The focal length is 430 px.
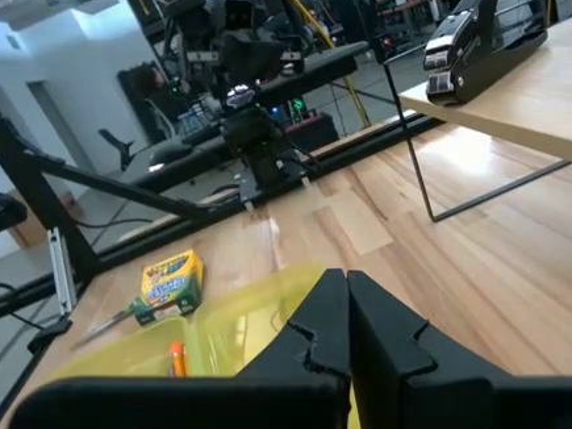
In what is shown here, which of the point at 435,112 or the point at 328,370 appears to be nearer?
the point at 328,370

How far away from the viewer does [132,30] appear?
15.801 feet

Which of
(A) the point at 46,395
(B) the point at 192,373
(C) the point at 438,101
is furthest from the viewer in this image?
(B) the point at 192,373

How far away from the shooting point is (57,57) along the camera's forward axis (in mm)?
4733

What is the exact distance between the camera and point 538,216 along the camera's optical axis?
1.344ft

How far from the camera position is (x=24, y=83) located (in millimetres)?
4712

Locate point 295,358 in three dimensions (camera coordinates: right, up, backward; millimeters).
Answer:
(1, -21, -63)

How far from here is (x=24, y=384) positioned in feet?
1.75

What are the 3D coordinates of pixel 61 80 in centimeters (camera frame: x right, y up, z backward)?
(-246.9, 147.1, -480.4)

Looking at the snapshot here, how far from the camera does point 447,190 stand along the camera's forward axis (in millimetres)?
533

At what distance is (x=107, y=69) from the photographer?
4.86 metres

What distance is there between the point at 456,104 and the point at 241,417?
321 mm

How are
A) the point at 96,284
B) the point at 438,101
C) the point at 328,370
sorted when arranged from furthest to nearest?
the point at 96,284, the point at 438,101, the point at 328,370

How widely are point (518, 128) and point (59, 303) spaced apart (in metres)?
0.70

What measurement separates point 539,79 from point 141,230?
0.74 meters

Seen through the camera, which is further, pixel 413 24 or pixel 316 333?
pixel 413 24

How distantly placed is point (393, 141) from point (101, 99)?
4917 mm

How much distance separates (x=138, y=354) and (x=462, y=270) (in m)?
0.34

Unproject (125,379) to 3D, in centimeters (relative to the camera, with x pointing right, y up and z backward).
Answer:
(-1.3, -1.4, -3.7)

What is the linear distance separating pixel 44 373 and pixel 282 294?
322 mm

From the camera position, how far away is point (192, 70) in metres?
0.56

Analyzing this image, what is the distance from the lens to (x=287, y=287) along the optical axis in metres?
0.48
